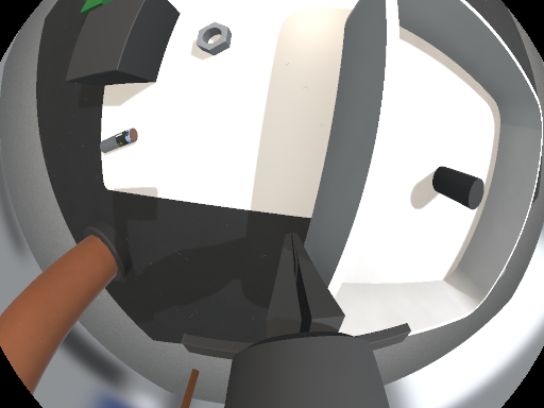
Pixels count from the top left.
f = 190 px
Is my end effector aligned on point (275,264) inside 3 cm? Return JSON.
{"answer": false}
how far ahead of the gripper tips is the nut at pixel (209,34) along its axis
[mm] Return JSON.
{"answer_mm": 22}
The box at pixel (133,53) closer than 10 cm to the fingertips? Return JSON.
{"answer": false}
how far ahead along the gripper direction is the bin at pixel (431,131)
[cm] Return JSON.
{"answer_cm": 2.1}
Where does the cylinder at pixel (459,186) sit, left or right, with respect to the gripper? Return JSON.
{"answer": "right"}
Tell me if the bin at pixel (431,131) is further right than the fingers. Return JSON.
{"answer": true}
